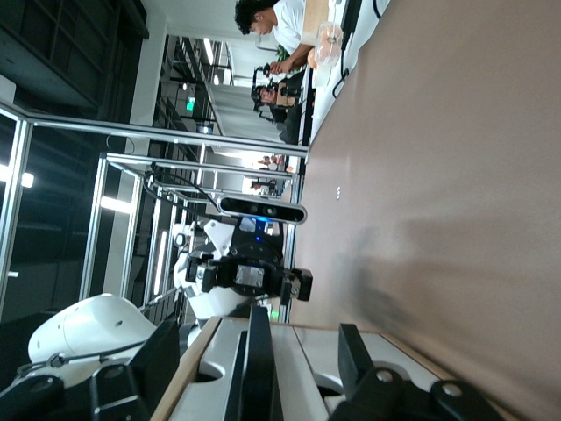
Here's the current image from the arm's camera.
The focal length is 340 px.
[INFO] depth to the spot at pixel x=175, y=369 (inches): 6
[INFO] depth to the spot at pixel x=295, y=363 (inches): 9
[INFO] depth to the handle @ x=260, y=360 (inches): 6
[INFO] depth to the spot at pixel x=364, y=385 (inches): 4
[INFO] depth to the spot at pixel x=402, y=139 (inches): 16
